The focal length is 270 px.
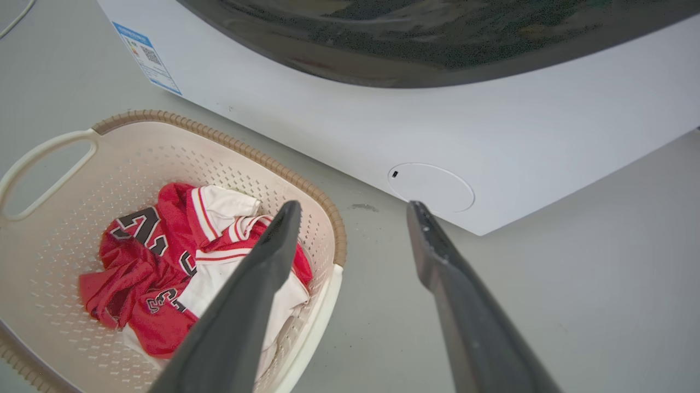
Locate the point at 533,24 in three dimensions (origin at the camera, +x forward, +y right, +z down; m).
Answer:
(0.151, 0.104, -0.096)

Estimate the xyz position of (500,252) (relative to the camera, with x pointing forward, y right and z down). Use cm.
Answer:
(44.5, 24.8, 9.9)

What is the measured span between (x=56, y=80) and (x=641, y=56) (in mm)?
866

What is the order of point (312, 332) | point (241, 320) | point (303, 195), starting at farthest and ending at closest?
point (303, 195) → point (312, 332) → point (241, 320)

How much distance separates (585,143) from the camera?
0.224m

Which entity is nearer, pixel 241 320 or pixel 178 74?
pixel 241 320

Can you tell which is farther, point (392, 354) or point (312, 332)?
point (392, 354)

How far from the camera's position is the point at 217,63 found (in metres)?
0.358

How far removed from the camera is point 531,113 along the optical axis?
22.4 centimetres

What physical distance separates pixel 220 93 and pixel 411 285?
0.415 meters

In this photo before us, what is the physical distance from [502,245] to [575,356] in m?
0.183

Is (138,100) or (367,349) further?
(138,100)

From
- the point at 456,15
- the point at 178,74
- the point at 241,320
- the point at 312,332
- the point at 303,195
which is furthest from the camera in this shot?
the point at 178,74

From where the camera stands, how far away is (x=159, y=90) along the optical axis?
1.739ft

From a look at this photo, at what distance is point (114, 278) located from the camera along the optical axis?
0.318m

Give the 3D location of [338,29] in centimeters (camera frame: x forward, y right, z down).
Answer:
(20.8, -0.9, -12.6)

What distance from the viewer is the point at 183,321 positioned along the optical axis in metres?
0.295

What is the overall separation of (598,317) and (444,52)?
19.43 inches

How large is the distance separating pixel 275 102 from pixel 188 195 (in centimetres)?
17.9

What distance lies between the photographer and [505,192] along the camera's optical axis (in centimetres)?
31.5

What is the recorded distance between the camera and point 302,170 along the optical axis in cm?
47.1

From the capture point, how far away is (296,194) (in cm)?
30.4

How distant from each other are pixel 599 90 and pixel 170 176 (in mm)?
476
